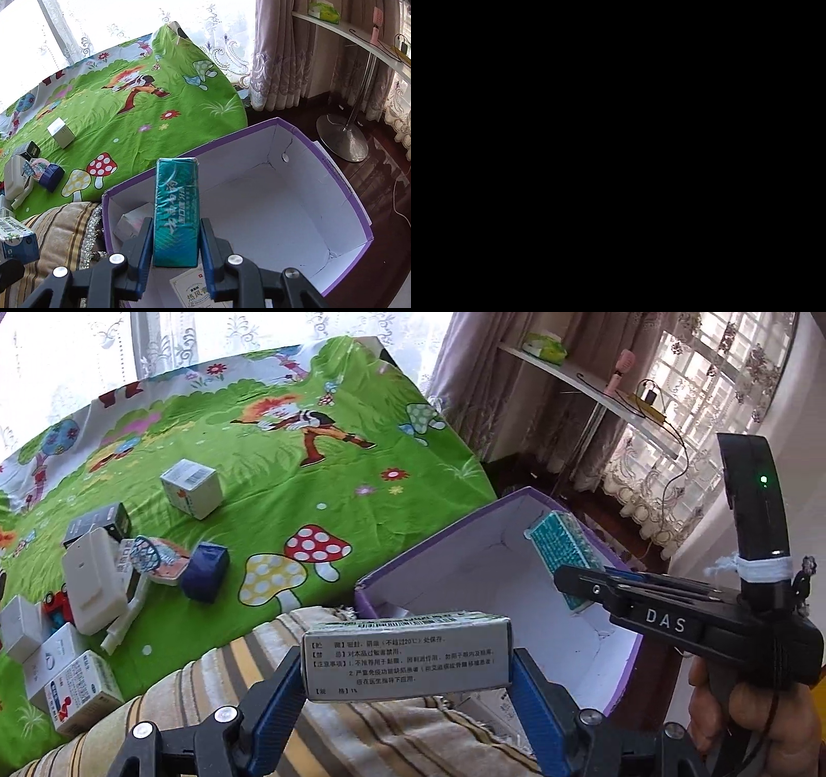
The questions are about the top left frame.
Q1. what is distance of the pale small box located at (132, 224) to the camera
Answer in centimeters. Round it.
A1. Along the camera's viewing axis, the pale small box located at (132, 224) is 24 centimeters out.

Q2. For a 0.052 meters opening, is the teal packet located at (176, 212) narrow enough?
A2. Yes

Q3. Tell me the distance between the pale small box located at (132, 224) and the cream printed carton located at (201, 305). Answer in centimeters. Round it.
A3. distance from the pale small box located at (132, 224) to the cream printed carton located at (201, 305) is roughly 14 centimeters

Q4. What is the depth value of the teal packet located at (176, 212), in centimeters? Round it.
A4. Looking through the camera, the teal packet located at (176, 212) is about 11 centimeters away.

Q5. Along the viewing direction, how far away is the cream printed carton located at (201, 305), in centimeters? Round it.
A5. Measured from the camera, the cream printed carton located at (201, 305) is 20 centimeters away.

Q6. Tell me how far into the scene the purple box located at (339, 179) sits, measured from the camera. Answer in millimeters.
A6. Seen from the camera, the purple box located at (339, 179) lies at a depth of 190 millimeters.

